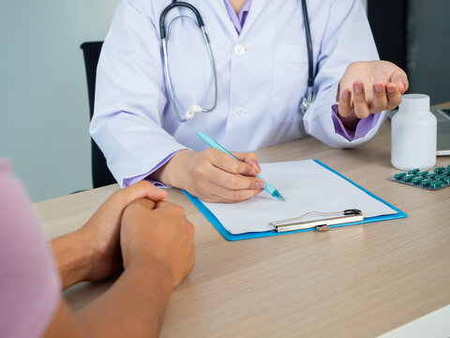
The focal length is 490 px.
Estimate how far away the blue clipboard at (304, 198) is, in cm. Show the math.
Edges: (183, 192), (406, 216)
True size ≈ 34.9 cm
Size in the image = √((406 − 183)² + (216 − 192)²) = 224 px
Depth = focal length × true size ÷ size in the image = 490 × 34.9 ÷ 224 = 76.3 cm
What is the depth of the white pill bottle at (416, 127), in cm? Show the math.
Edges: (413, 93), (413, 169)
True size ≈ 14.2 cm
Size in the image = 169 − 93 = 76 px
Depth = focal length × true size ÷ size in the image = 490 × 14.2 ÷ 76 = 91.6 cm
